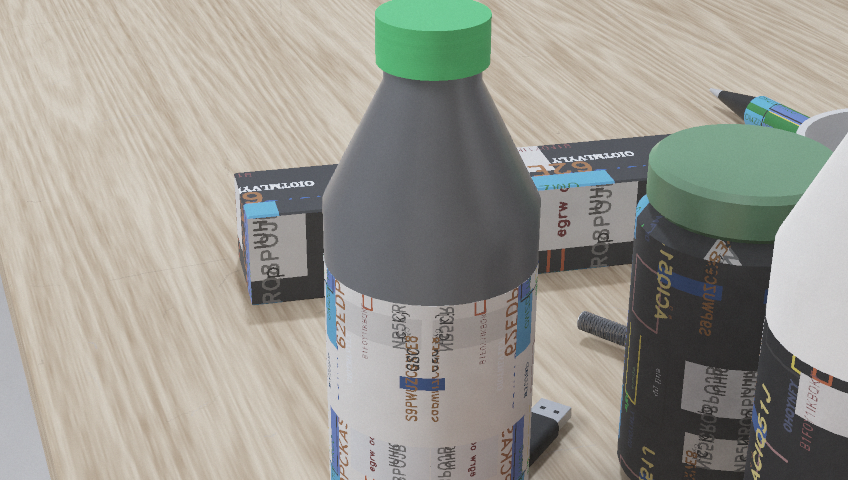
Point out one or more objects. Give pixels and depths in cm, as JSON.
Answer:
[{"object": "jar", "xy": [704, 295], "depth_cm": 42.0}]

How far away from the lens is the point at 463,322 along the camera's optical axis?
1.234 ft

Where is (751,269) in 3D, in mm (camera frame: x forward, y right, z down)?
(412, 94, 8)

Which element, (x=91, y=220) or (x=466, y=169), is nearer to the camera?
(x=466, y=169)

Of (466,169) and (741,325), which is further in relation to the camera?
(741,325)

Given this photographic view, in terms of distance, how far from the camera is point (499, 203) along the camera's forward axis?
0.371 meters

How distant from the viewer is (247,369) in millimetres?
538

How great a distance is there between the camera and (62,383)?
529mm

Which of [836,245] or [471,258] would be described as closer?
[836,245]

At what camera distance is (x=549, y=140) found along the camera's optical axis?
73.8cm

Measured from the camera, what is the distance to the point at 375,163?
0.370 meters

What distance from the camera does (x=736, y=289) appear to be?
415 mm

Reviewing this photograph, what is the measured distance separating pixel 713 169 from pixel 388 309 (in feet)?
0.369

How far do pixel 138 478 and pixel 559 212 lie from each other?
212 millimetres

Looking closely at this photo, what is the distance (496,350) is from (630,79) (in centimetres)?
46.1

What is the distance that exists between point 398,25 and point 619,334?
222mm

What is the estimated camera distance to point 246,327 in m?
0.566

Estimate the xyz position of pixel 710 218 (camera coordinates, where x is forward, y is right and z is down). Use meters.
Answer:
(0.412, 0.082, -0.006)
